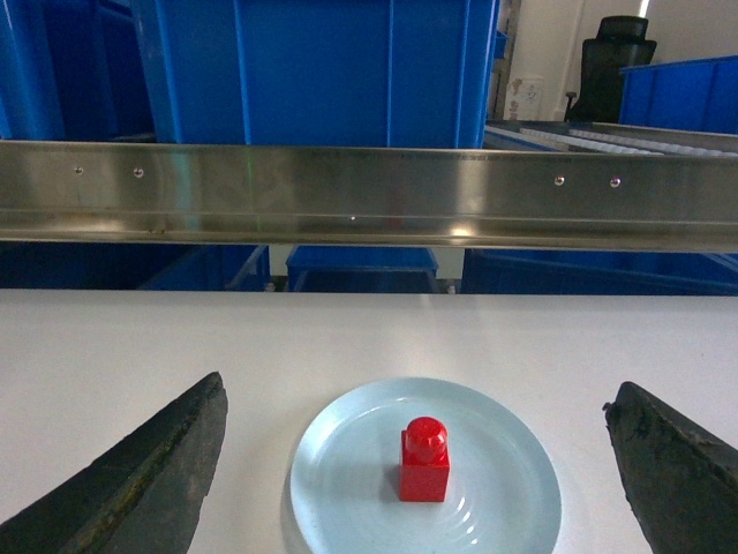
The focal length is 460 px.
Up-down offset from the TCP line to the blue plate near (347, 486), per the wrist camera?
Roughly 213 mm down.
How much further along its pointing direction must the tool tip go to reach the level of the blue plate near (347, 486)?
The blue plate near (347, 486) is 130 mm ahead.
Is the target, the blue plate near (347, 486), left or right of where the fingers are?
Going by the photo, left.
